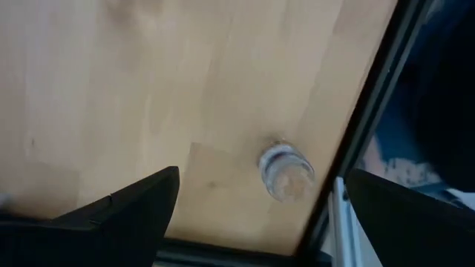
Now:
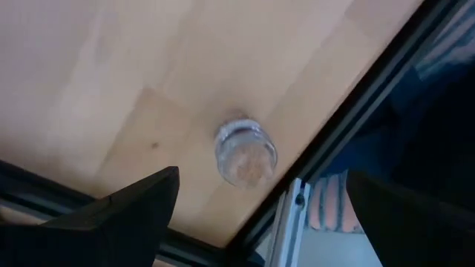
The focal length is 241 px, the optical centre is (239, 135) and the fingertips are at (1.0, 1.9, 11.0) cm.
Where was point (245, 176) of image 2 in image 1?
[291, 192]
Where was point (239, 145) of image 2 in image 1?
[279, 169]
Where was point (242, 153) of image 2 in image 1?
[284, 175]
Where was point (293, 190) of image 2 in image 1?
[338, 189]
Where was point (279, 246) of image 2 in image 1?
[340, 240]
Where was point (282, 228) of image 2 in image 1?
[338, 224]
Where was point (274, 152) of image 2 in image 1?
[310, 167]
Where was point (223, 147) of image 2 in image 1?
[267, 173]
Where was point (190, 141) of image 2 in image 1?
[239, 174]
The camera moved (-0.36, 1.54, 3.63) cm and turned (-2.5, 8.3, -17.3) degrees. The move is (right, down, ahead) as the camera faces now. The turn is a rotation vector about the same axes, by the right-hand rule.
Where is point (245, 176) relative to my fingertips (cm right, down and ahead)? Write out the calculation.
Match in image 1: (291, 192)
Lens distortion: small
With the camera's turn undone = (291, 192) rotated by (2.5, -8.3, 17.3) degrees = (238, 188)
Parallax in y = 188 - 176 = 12 px
Pixels from centre = 188 - 135 = 53 px
Depth = (focal length × move down - pixels from centre × move ahead) / parallax = (241 × 1.54 - 53 × 3.63) / 12 = (371.14 - 192.39) / 12 = 178.75 / 12 = 14.9 cm
Right of the camera = (x - centre x) × depth / focal length = (245 - 239) × 14.9 / 241 = 0.4 cm
Down from the camera = (y - centre y) × depth / focal length = (176 - 135) × 14.9 / 241 = 2.5 cm
From the fingertips = (right, down, depth) - fingertips = (0.4, 2.5, 14.9) - (1.0, 1.9, 11.0) = (-0.6, 0.6, 3.9) cm
If I closed now, would that point be between the fingertips? no
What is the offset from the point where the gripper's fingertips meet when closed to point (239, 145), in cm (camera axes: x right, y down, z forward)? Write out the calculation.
Match in image 1: (279, 169)
Lens distortion: small
With the camera's turn undone = (279, 169) rotated by (2.5, -8.3, 17.3) degrees = (234, 163)
Parallax in y = 163 - 145 = 18 px
Pixels from centre = 163 - 135 = 28 px
Depth = (focal length × move down - pixels from centre × move ahead) / parallax = (241 × 1.54 - 28 × 3.63) / 18 = (371.14 - 101.64) / 18 = 269.5 / 18 = 15.0 cm
Right of the camera = (x - centre x) × depth / focal length = (239 - 239) × 15.0 / 241 = 0.0 cm
Down from the camera = (y - centre y) × depth / focal length = (145 - 135) × 15.0 / 241 = 0.6 cm
From the fingertips = (right, down, depth) - fingertips = (0.0, 0.6, 15.0) - (1.0, 1.9, 11.0) = (-1.0, -1.3, 4.0) cm
If I closed now, would that point be between the fingertips? no
